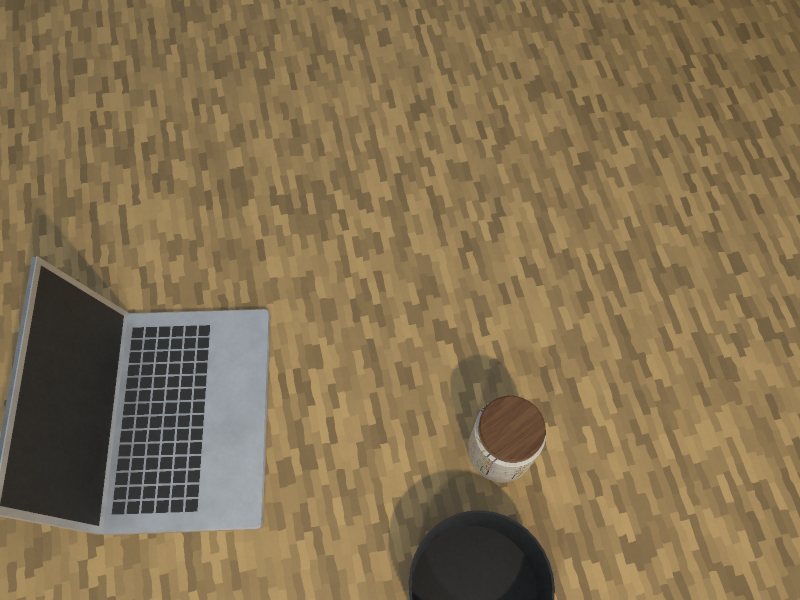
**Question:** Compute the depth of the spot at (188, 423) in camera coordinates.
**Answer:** From where the picture was taken, the spot at (188, 423) is about 41.8 inches away.

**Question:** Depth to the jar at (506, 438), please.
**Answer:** The jar at (506, 438) sits 37.3 inches from the camera.

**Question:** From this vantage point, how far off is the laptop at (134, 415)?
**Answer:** From the lens, the laptop at (134, 415) is about 42.0 inches away.

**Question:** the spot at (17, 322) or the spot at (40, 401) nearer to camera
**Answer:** In the depth comparison of the spot at (17, 322) and the spot at (40, 401), the closer one is the spot at (40, 401).

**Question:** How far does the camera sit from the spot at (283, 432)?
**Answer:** The spot at (283, 432) appears at a camera distance of 42.2 inches.

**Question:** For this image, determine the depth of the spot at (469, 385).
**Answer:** The distance from the camera to the spot at (469, 385) is 43.3 inches.

